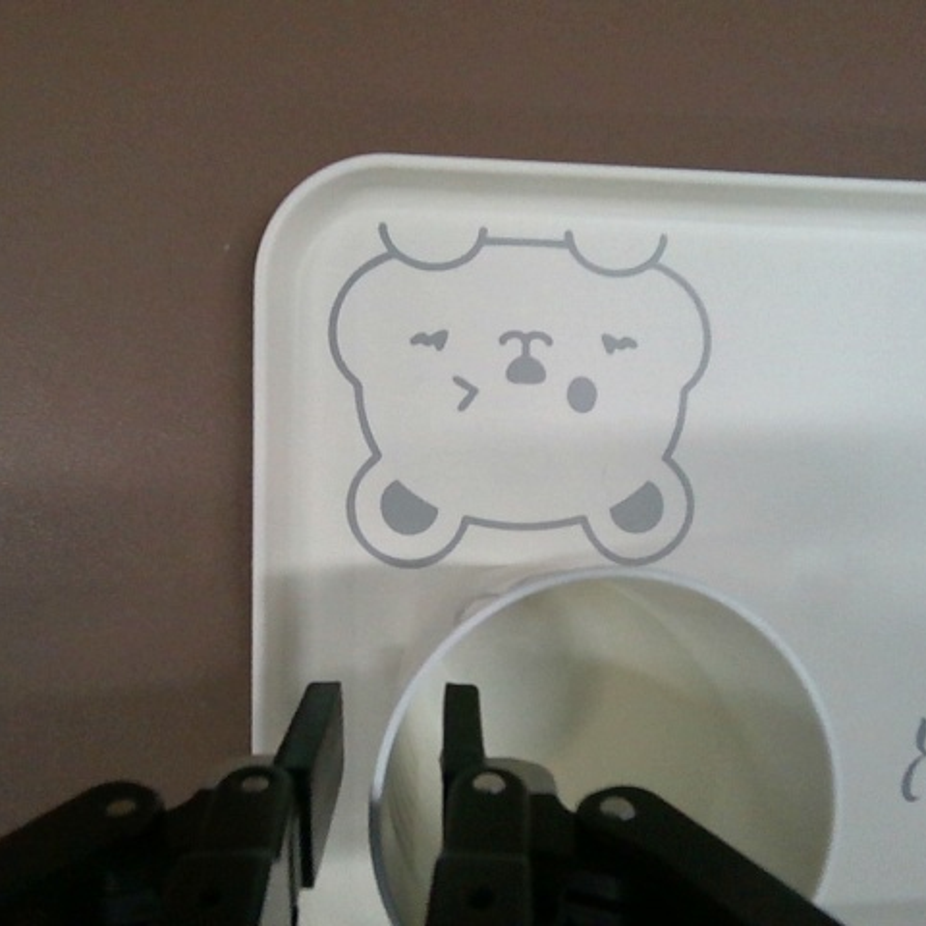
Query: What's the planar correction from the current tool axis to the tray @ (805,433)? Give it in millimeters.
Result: Right 114 mm, up 69 mm.
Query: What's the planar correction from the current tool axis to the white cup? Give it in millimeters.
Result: Right 58 mm, up 7 mm.
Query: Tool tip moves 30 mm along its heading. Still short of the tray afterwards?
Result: Yep.
